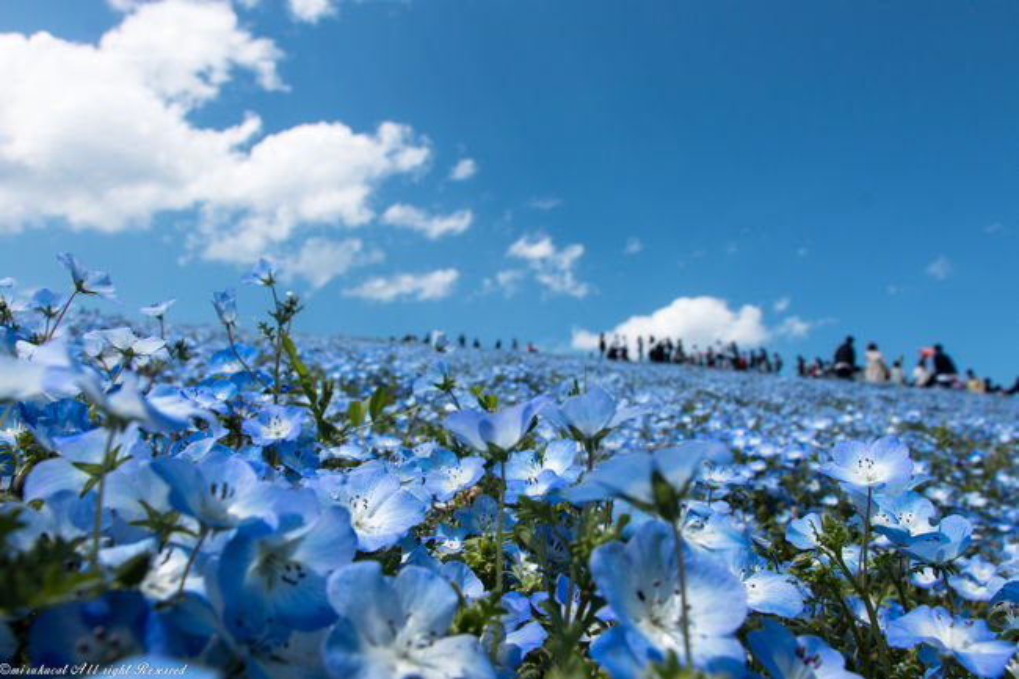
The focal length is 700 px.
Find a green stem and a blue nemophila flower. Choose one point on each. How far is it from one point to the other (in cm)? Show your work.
Green stem: at (499, 554), depth: about 13.6 cm
Blue nemophila flower: at (662, 599), depth: about 12.0 cm
Difference across the image: about 2.8 cm
Depth difference = 13.6 - 12.0 = 1.6 cm
Distance = sqrt(difference across the image^2 + depth difference^2) = sqrt(2.8^2 + 1.6^2) = 3.2 cm
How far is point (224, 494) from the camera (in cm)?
11.4
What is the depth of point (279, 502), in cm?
11.2
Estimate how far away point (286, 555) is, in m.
0.114
